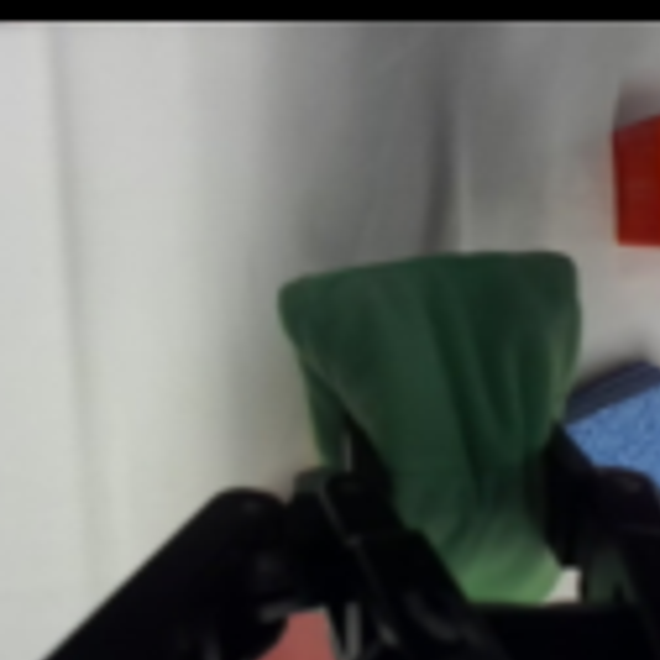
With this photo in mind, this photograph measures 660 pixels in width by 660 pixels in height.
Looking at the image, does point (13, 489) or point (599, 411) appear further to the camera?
point (13, 489)

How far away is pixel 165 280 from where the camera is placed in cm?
32.7

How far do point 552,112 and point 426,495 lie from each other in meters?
0.245

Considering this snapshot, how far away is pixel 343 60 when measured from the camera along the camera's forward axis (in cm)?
31.1

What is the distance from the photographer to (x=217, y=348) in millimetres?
331

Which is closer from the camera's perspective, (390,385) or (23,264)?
(390,385)

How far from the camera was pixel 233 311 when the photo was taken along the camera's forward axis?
0.328 metres

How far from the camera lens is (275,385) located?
0.333 m

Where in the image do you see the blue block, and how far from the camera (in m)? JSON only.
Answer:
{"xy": [652, 437], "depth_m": 0.291}

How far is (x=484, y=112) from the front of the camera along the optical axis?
1.028 feet

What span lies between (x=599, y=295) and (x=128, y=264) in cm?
24.2

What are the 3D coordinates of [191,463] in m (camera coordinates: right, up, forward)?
(-0.075, -0.072, 0.340)

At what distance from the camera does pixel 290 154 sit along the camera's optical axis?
317 millimetres

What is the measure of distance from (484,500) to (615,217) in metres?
0.234

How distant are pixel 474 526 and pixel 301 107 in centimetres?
23.9

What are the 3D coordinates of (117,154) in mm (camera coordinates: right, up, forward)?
(-104, 86, 319)

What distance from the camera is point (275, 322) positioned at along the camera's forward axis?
1.078 ft

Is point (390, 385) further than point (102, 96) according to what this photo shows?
No

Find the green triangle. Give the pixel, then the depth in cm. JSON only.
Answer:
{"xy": [442, 405], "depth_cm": 13.8}
